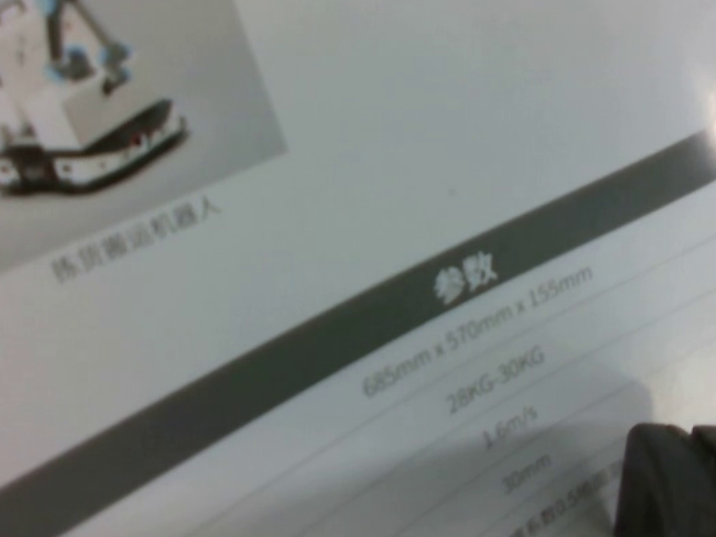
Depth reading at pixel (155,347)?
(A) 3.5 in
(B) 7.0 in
A

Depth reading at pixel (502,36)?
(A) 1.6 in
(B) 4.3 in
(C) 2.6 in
B

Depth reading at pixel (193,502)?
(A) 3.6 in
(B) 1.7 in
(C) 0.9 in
A

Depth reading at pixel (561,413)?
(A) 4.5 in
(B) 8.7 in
A

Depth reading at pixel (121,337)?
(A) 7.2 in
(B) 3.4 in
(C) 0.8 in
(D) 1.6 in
B

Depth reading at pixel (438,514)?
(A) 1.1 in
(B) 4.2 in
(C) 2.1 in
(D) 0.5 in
B

